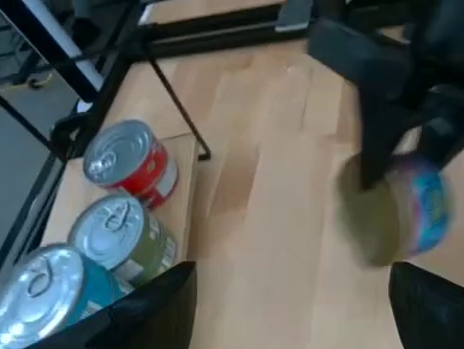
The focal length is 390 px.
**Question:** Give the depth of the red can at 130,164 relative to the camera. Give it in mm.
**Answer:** That's 403 millimeters.

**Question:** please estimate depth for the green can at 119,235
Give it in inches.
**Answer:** It's 14.1 inches away.

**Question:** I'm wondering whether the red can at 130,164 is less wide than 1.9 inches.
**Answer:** no

